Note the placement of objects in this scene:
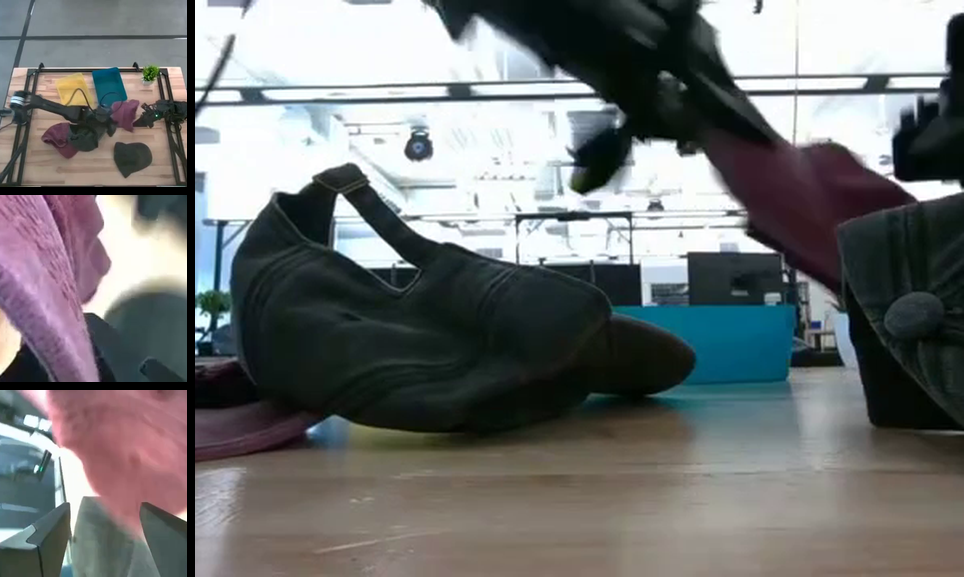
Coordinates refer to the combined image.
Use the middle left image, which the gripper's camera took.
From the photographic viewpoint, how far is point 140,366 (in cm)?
7.4

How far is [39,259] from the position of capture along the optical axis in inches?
2.82

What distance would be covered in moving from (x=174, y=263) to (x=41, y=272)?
38.1cm

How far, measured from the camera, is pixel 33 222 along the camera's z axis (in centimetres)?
7.6

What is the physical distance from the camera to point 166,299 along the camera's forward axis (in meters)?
0.321

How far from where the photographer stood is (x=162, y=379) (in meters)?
0.070

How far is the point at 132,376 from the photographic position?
0.070m

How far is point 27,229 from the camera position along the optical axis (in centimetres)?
7.2

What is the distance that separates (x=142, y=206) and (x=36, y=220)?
0.393ft

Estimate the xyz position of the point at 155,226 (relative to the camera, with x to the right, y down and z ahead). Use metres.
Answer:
(0.073, -0.075, 0.449)

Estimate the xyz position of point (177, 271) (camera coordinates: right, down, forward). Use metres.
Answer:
(0.094, -0.020, 0.432)

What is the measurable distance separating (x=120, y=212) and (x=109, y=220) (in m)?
0.026

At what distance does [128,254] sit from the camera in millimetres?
398

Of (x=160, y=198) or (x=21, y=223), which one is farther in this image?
(x=160, y=198)

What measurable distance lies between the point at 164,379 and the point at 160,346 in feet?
0.726

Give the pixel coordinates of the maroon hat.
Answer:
(77, 353)
